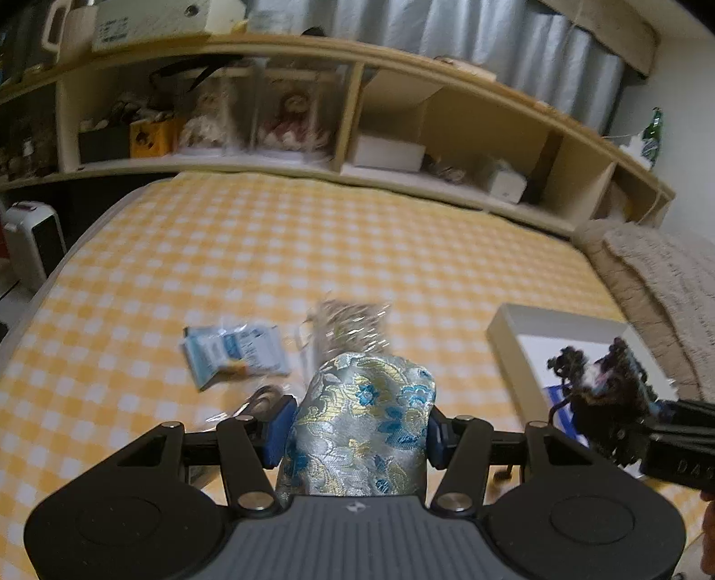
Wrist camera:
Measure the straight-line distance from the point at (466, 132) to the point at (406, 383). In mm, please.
936 millimeters

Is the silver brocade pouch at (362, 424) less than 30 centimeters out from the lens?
yes

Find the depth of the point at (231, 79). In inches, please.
24.1 inches

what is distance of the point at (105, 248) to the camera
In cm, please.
37.6 centimeters

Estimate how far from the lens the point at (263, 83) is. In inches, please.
25.5 inches

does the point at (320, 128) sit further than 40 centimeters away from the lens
yes

